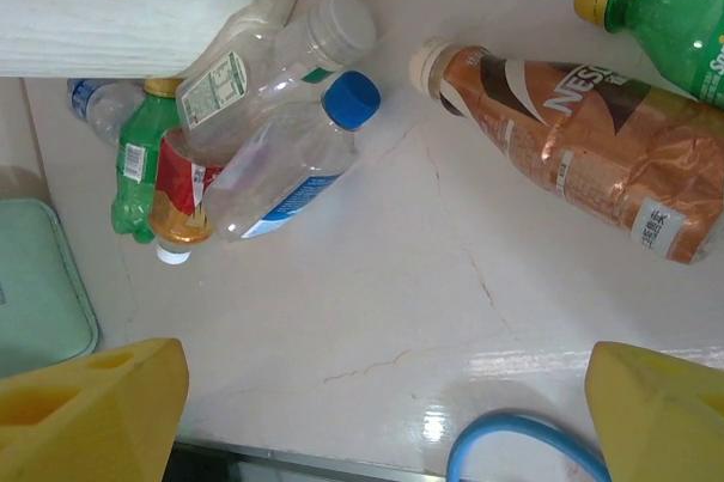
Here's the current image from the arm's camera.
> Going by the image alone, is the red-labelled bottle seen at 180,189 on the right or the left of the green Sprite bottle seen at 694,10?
Left.
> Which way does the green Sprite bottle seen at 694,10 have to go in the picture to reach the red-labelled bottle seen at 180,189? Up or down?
Down.
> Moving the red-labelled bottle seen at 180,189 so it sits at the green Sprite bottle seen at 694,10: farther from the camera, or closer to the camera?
Closer.
